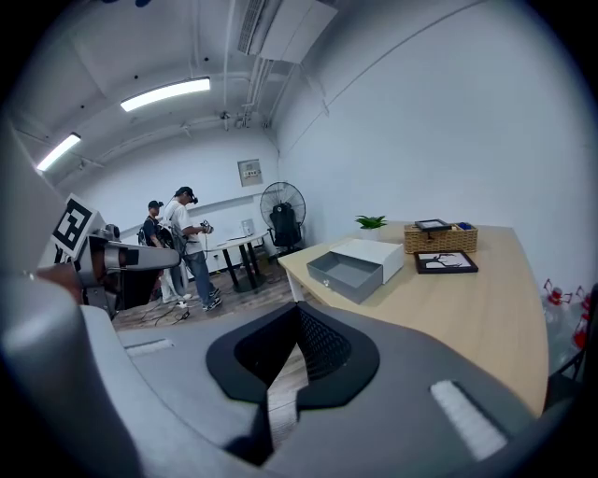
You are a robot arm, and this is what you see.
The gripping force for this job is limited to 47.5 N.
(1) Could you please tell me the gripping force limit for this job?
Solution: The gripping force limit for this job is 47.5 N.
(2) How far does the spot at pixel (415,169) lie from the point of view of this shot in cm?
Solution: About 78 cm.
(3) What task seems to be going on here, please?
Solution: The gripper seems to be getting ready to handle the items on the table.
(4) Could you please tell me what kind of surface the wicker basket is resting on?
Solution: A light wooden tabletop
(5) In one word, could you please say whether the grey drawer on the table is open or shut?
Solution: Open
